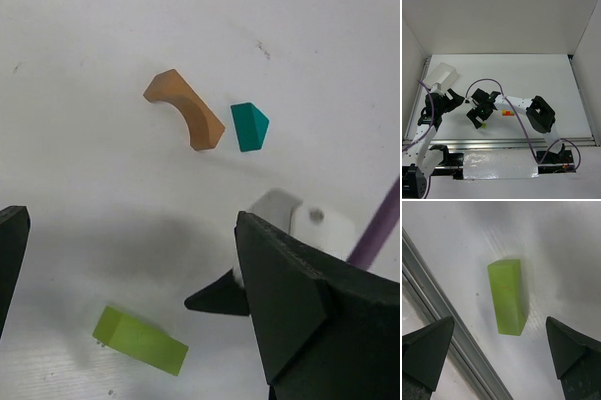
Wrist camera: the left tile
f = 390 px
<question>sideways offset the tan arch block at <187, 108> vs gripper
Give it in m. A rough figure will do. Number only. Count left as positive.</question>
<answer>-0.04</answer>
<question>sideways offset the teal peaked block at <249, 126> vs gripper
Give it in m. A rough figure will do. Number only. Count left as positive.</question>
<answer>-0.11</answer>
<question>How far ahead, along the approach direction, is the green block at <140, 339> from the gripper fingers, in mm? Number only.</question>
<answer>6</answer>
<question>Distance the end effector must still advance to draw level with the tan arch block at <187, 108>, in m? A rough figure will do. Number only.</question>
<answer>0.18</answer>
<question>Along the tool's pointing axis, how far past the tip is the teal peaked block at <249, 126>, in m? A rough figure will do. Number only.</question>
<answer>0.20</answer>
